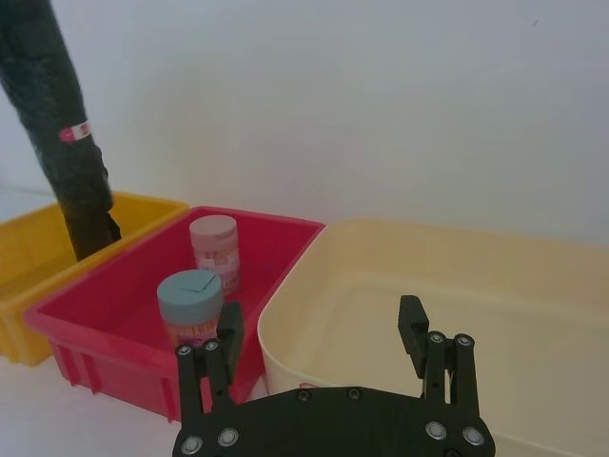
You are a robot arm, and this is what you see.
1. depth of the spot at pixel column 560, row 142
38.5 cm
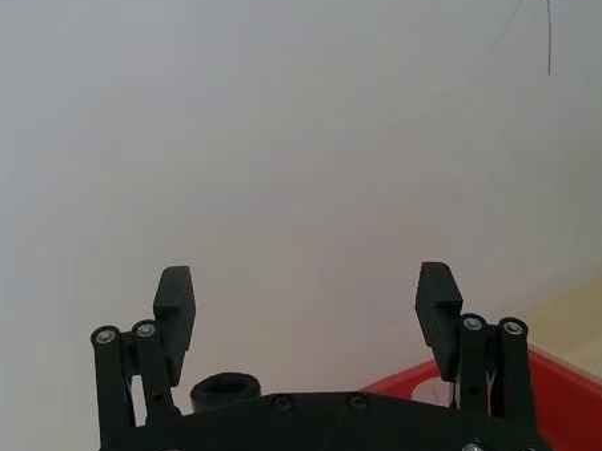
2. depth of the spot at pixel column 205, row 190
48.9 cm
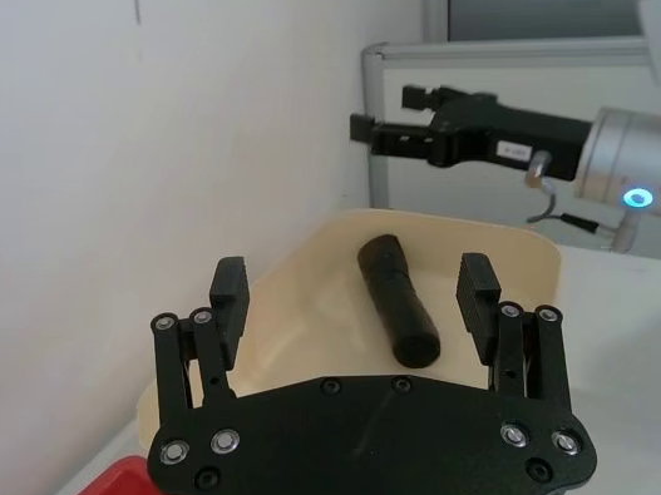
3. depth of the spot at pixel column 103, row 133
36.0 cm
